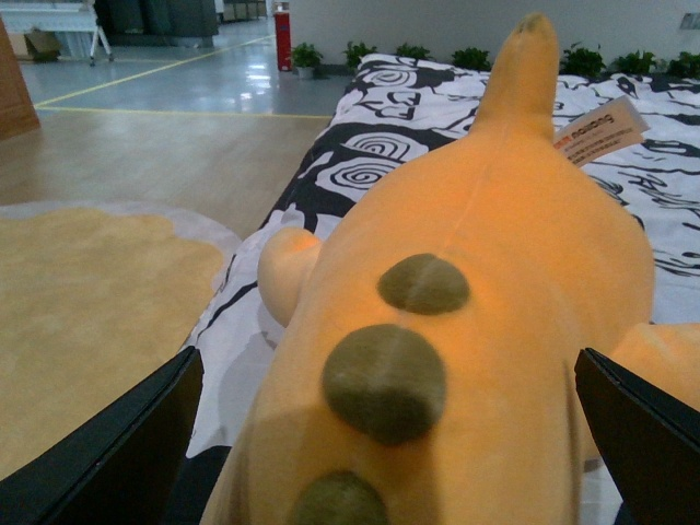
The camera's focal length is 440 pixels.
Find the depth of pixel (677, 353).

About 13.1 cm.

Give an estimate of the distance between pixel (464, 453) and pixel (222, 310).

About 23.0 cm.

Would you say pixel (222, 310) or pixel (556, 232) is farther from the camera?

Pixel (222, 310).

